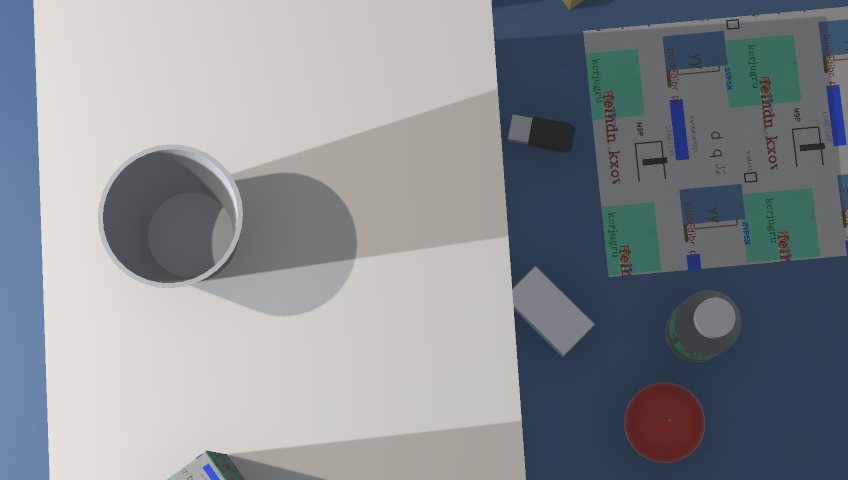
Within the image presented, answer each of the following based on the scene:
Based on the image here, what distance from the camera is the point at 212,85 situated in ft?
3.785

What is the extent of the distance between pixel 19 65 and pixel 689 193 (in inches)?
22.65

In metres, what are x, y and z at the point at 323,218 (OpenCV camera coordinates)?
(-0.064, -0.014, 1.139)

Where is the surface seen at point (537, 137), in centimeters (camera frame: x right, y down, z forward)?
(9.4, -8.5, 147.0)

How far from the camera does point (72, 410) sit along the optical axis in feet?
3.695

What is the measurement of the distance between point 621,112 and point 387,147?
1.295ft

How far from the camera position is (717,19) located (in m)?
1.497

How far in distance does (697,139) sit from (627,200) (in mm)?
78

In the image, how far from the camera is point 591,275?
4.821ft

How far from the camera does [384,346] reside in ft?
3.695

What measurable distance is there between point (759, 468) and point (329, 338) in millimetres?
474

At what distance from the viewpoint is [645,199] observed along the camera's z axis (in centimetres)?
147.7

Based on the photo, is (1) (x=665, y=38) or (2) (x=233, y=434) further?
(1) (x=665, y=38)

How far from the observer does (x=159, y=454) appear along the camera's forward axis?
112.1 centimetres

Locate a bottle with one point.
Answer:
(703,326)

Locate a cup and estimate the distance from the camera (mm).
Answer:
[170,216], 1138 mm

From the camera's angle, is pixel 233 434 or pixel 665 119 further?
pixel 665 119

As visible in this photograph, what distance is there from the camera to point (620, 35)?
149.8cm
